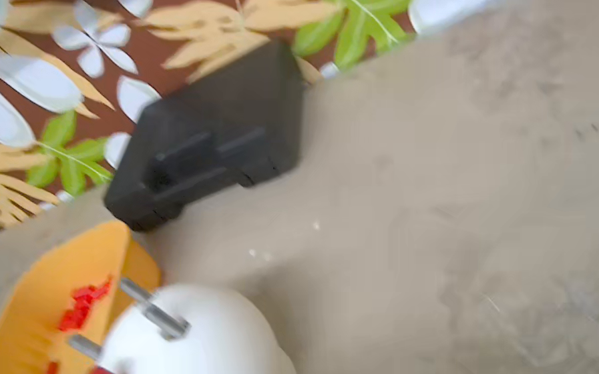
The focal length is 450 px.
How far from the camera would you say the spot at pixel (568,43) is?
16.1 inches
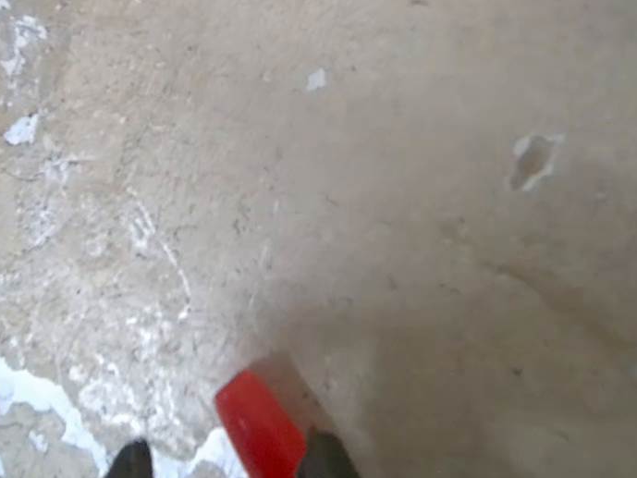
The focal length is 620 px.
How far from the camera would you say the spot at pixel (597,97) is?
4.1 inches
